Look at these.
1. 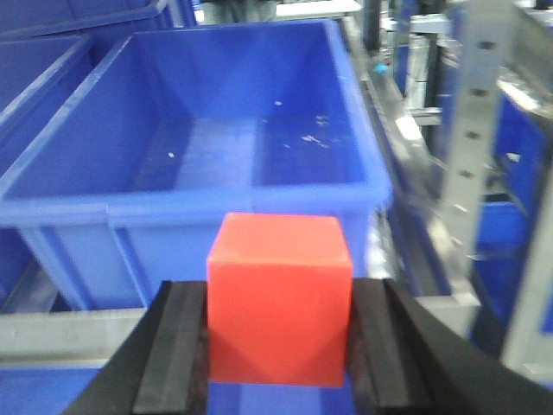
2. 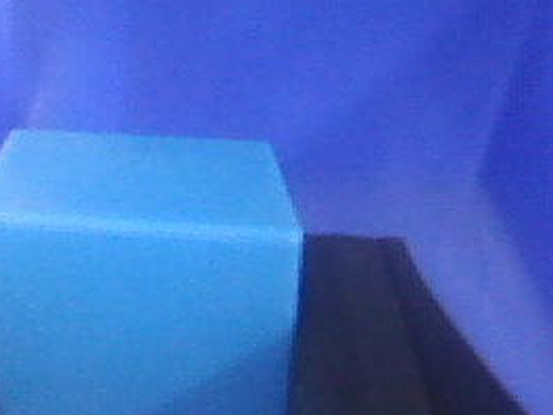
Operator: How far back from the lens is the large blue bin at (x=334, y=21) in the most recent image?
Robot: 23.1 inches
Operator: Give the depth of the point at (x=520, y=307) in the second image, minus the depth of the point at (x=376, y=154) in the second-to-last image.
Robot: 7.4 inches
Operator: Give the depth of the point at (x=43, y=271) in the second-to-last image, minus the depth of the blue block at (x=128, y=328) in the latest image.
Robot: 15.9 inches
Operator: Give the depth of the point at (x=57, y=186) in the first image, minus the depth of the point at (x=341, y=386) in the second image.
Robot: 14.3 inches
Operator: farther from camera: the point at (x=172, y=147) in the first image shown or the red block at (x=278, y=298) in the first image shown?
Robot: the point at (x=172, y=147) in the first image shown
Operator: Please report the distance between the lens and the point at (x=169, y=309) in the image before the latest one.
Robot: 3.9 inches
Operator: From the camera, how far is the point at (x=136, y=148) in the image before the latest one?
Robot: 26.7 inches
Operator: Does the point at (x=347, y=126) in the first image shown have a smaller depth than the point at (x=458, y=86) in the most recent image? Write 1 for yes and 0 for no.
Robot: 1
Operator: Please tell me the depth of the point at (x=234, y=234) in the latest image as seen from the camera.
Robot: 4.1 inches
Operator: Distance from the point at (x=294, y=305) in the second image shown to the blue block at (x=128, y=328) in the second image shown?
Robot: 0.7 inches
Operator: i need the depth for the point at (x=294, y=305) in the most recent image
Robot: 4.2 inches
